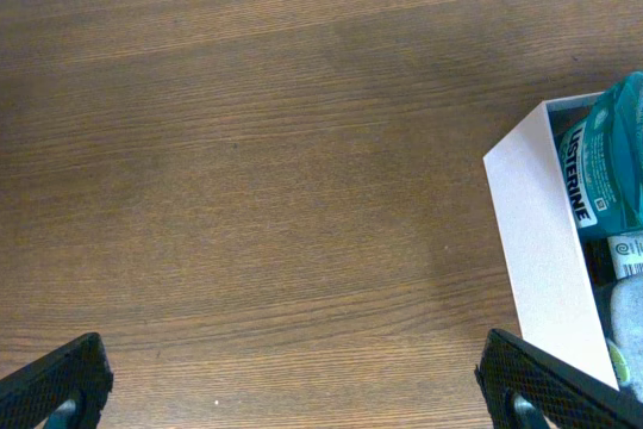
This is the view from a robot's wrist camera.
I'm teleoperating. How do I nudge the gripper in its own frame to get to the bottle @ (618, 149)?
15.2 centimetres to the right, 2.1 centimetres up, 10.5 centimetres forward
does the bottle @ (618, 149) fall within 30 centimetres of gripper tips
yep
